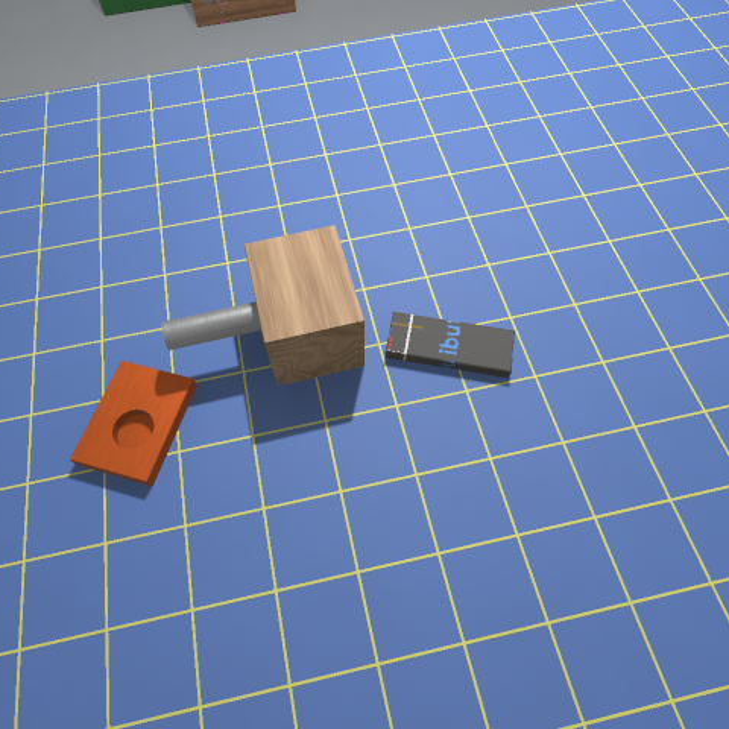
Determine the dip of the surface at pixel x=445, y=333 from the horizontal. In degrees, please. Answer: about 0 deg
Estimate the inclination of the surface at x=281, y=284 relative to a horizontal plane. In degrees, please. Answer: about 0 deg
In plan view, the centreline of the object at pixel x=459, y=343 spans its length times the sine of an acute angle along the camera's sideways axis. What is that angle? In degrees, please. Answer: about 80 deg
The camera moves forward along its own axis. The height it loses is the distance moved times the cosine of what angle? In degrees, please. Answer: about 28 deg
